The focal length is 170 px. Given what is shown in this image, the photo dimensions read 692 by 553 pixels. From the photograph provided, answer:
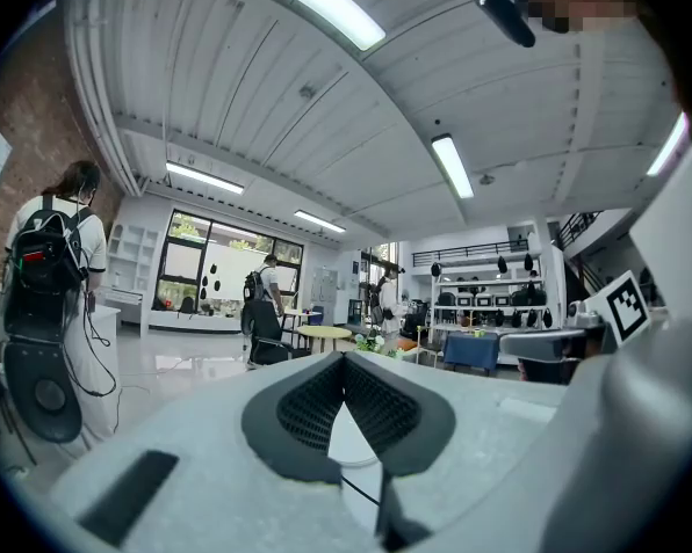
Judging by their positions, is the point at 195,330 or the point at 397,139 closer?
the point at 397,139

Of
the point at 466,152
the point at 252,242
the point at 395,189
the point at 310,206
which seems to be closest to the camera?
the point at 466,152

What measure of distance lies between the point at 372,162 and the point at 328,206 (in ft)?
4.071

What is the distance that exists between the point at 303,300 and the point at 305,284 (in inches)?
17.38

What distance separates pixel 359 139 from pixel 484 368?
3090 mm

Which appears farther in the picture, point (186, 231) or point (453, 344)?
point (186, 231)

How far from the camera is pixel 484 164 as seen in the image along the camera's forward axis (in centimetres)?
169.0

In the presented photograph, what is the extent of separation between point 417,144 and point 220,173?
9.633 ft

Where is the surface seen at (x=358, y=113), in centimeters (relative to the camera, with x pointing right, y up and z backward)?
(13.4, 162.8, -132.4)

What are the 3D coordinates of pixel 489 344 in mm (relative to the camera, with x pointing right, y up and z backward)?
(1691, -836, -1691)

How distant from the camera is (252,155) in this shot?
1.903 m

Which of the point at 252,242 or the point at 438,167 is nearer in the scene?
the point at 438,167

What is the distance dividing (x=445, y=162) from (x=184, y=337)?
15.926 ft

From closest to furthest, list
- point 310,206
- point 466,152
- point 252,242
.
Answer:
point 466,152, point 310,206, point 252,242

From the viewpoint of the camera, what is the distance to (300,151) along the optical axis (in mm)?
1882

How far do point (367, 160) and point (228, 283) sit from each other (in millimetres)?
3846

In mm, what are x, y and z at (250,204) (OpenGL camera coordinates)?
(-2066, 1534, -3282)

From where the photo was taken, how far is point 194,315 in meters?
2.938

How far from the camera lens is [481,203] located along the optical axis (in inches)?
101.21

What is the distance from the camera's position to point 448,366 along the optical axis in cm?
236.4

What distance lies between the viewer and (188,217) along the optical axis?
2869 millimetres

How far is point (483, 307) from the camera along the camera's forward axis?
2426 millimetres

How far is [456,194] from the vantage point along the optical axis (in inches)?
96.92
